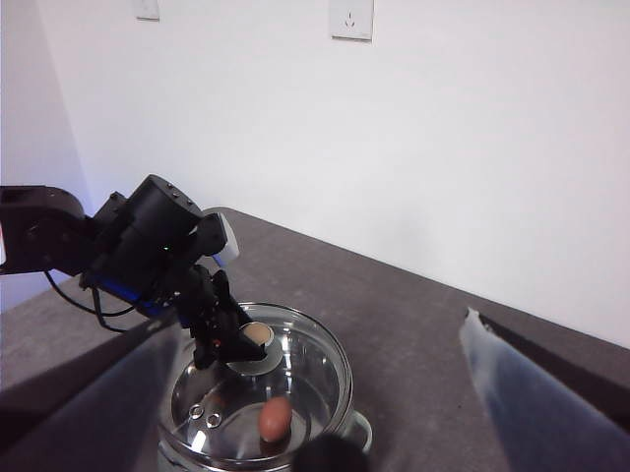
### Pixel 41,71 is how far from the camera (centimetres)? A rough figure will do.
I'd estimate 127 cm.

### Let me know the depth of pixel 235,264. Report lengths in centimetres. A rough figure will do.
Estimated at 99 cm.

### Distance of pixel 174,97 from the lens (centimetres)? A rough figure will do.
Its depth is about 114 cm.

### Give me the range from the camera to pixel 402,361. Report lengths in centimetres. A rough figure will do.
The camera is 76 cm from pixel 402,361.

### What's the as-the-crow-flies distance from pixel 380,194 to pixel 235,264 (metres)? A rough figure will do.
They're about 0.36 m apart.

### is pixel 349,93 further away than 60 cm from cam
Yes.

